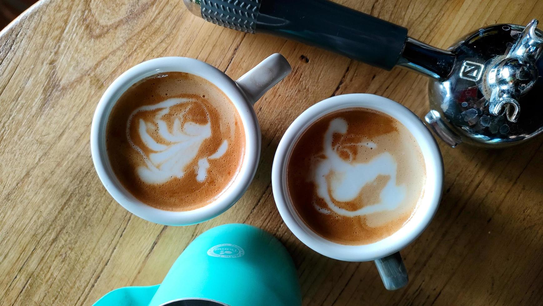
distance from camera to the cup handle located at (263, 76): 249 millimeters
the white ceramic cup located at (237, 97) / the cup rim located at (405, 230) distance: 115 millimeters
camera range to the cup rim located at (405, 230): 253 millimeters
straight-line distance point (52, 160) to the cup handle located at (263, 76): 148 millimeters
